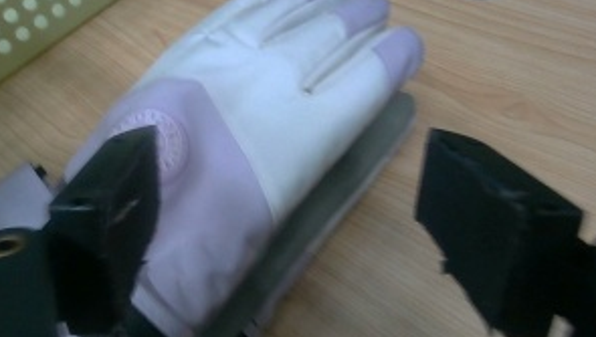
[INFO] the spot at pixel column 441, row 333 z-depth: 19 cm
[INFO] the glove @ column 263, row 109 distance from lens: 16 cm
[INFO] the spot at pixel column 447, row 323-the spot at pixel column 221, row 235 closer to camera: the spot at pixel column 221, row 235
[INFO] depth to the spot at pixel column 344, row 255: 20 cm
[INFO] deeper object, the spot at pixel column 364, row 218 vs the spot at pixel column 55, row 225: the spot at pixel column 364, row 218
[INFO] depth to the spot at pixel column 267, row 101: 16 cm
